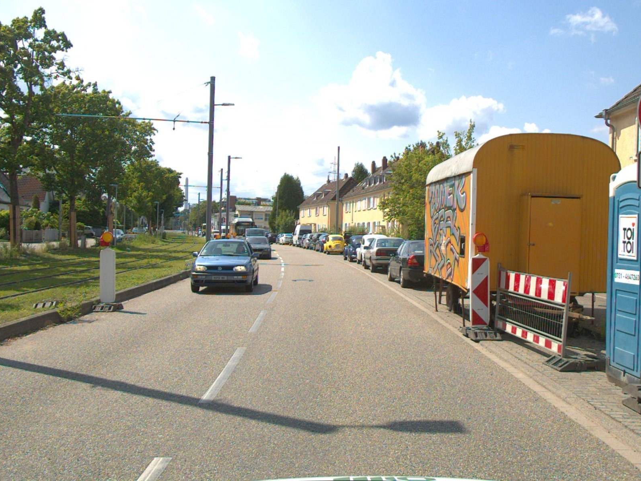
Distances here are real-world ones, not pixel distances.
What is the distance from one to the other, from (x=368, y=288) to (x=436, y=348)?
978 cm

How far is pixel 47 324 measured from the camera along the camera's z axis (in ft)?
35.7

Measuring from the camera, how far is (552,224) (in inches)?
385

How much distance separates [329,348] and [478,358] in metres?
2.02

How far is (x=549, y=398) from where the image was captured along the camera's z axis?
6.08 metres

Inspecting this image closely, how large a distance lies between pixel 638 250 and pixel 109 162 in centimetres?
4901

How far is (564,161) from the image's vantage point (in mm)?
10153

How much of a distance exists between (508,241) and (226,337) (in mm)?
4623

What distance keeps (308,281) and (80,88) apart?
26.7 m

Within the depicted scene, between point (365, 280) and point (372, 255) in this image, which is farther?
point (372, 255)

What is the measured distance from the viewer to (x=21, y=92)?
32654 millimetres

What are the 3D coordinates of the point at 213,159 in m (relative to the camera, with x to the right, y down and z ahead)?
(-6.18, -4.43, 37.61)

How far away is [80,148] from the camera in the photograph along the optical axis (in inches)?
1808

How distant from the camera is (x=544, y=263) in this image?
32.0 feet

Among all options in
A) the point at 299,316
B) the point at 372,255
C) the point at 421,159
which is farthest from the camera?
the point at 421,159

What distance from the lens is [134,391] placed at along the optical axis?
21.0 feet

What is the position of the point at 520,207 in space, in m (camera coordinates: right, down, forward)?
(3.17, -0.49, 10.12)

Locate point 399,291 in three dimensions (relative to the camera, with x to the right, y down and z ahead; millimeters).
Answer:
(2196, 1352, 17987)

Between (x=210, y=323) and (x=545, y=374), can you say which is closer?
(x=545, y=374)

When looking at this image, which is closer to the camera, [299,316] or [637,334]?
[637,334]

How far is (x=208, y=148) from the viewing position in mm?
37662

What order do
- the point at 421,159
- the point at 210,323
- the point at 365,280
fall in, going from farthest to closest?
the point at 421,159, the point at 365,280, the point at 210,323

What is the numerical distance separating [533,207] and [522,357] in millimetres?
2656
